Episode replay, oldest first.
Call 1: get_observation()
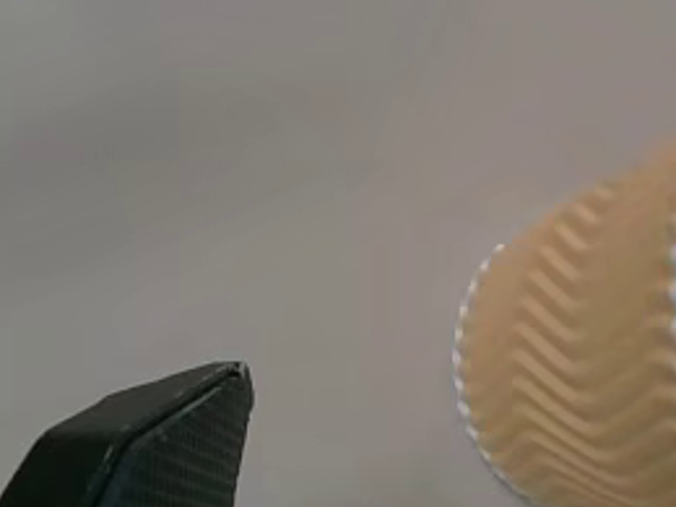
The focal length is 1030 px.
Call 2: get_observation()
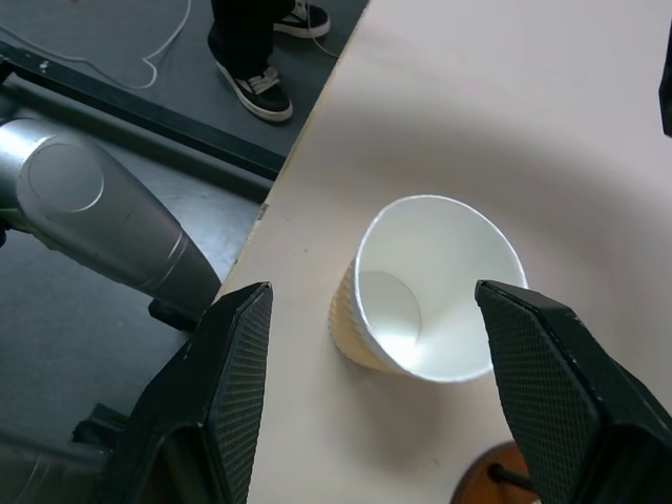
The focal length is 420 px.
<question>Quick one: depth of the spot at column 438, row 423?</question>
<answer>The depth is 0.229 metres.</answer>
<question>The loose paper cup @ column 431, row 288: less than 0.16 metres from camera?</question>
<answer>no</answer>
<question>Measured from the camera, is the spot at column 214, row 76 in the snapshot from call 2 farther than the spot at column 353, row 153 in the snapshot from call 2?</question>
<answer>yes</answer>
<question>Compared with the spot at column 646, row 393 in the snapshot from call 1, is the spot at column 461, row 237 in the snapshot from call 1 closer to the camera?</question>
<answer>no</answer>
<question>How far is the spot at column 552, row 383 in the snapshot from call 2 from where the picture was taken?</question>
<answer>I'd say 0.069 metres.</answer>
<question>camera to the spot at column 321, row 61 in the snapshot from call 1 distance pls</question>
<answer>Looks like 0.187 metres.</answer>
